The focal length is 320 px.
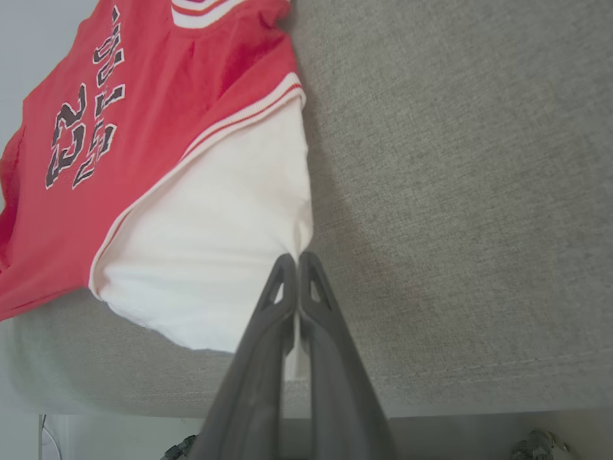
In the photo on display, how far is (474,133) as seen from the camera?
122 mm

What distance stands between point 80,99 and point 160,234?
207mm

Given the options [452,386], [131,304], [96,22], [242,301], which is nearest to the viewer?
[452,386]

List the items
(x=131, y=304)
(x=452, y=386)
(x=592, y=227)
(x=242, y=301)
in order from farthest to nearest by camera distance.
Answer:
(x=131, y=304) → (x=242, y=301) → (x=452, y=386) → (x=592, y=227)

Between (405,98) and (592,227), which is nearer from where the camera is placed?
(592,227)

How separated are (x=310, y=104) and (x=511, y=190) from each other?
10.1cm

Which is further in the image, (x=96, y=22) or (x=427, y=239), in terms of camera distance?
(x=96, y=22)

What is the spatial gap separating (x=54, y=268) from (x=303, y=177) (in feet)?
0.76

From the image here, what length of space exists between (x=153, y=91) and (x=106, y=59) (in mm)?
100

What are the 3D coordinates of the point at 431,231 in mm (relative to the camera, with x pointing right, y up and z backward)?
(50, -1, -123)

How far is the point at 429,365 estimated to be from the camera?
12.2cm

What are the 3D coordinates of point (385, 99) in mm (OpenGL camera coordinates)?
(35, 58, -143)

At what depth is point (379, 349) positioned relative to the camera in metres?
0.13

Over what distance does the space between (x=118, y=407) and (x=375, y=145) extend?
0.25 metres

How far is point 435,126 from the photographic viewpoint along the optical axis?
0.426 feet

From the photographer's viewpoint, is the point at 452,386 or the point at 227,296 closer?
the point at 452,386

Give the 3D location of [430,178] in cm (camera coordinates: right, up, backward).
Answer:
(5.0, 2.1, -12.7)

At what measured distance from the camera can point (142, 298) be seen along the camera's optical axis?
177mm

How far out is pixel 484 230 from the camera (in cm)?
11.3

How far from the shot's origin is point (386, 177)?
5.37 inches

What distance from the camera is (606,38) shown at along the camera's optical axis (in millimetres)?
105

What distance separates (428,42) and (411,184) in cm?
6.2

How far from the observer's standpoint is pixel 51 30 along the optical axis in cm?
56.4
